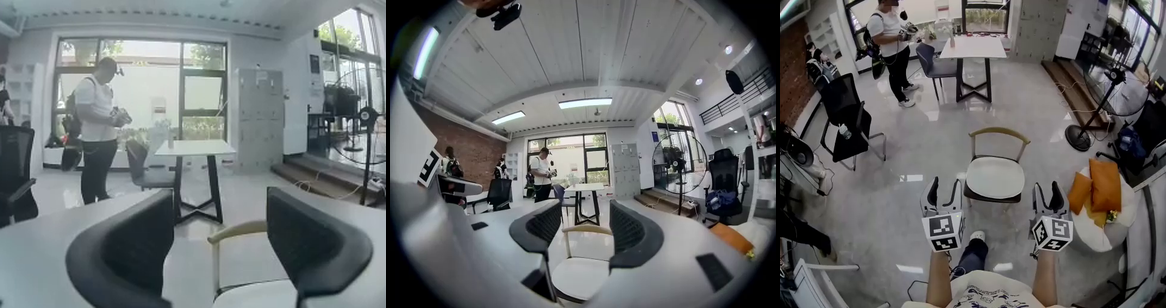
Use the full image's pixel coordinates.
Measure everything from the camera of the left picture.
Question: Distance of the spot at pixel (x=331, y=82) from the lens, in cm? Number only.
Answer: 448.1

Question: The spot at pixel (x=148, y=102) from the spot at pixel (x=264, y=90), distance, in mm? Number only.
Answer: 2682

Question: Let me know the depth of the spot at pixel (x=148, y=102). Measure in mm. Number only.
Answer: 4124

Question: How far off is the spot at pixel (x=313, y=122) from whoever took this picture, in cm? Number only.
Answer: 425.9

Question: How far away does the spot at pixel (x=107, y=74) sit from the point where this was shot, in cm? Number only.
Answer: 198.6

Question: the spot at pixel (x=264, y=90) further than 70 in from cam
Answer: Yes

